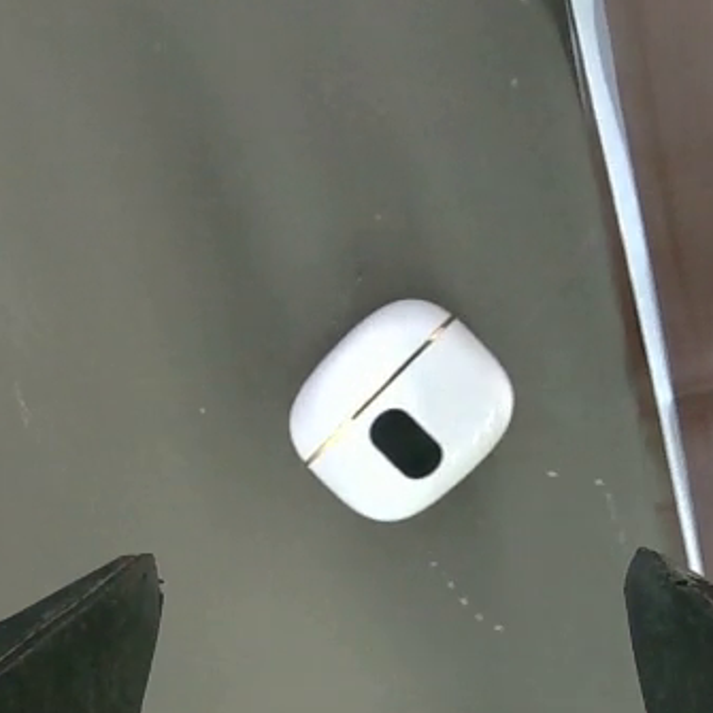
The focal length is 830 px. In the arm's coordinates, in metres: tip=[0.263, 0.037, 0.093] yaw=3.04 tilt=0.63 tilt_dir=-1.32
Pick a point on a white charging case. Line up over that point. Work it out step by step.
White charging case: pixel (407, 405)
Going straight down, the gripper lands at: (449, 484)
Error right in the picture ≈ -0.009 m
Error up in the picture ≈ 0.020 m
Picture right, in the arm's axes = (cos(yaw), sin(yaw)) = (cos(3.04), sin(3.04)) = (-0.995, 0.101)
Picture up, in the arm's axes = (-sin(yaw), cos(yaw)) = (-0.101, -0.995)
Move = error right × picture right + error up × picture up = -0.009 × (-0.995, 0.101) + 0.020 × (-0.101, -0.995) = (0.007, -0.021) m
Goal = tip + move = (0.263, 0.037) + (0.007, -0.021) = (0.270, 0.016) m
Distance to move = √(0.007² + (-0.021)²) = 0.022 m
Lined up before the move (within 0.02 m)? 0.022 ≥ 0.02, so no
